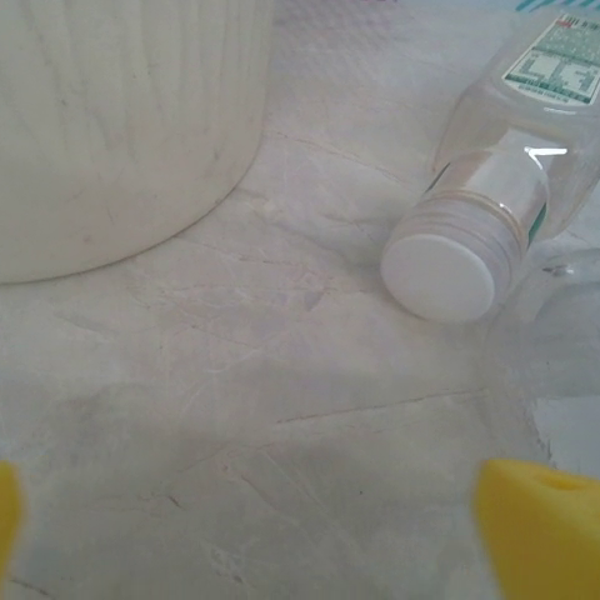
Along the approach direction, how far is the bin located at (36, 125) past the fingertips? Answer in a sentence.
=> The approach-axis offset between the TCP and the bin located at (36, 125) is 0.06 metres.
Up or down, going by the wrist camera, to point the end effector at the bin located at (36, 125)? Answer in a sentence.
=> Judging by the wrist camera, the tool tip reaches alignment with the bin located at (36, 125) by moving up.
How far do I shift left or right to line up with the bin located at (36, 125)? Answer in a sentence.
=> The arm's lateral step to align the jaws with the bin located at (36, 125) is 0.05 metres to the left.
